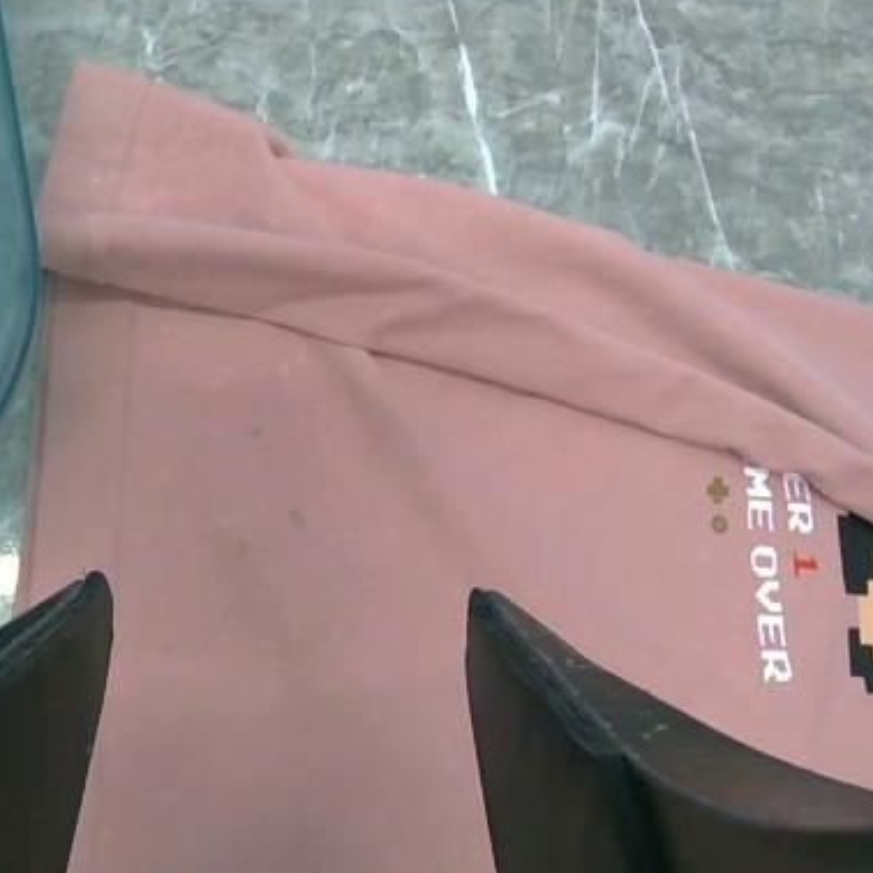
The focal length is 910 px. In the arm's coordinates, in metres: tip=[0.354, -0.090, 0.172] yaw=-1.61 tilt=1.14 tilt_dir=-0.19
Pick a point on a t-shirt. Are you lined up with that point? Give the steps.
T-shirt: at (349, 398)
Where the gripper would land, going straight down: (159, 657)
Offset right in the image ≈ 0.062 m
Offset up in the image ≈ 0.095 m
Image right, in the arm's axes = (cos(yaw), sin(yaw)) = (cos(-1.61), sin(-1.61)) = (-0.039, -0.999)
Image up, in the arm's axes = (-sin(yaw), cos(yaw)) = (0.999, -0.039)
Move = offset right × image right + offset up × image up = 0.062 × (-0.039, -0.999) + 0.095 × (0.999, -0.039) = (0.092, -0.066) m
Target = tip + move = (0.354, -0.090) + (0.092, -0.066) = (0.446, -0.156) m
Distance to move = √(0.092² + (-0.066)²) = 0.113 m
Lined up (within 0.02 m)? 0.113 ≥ 0.02, so no
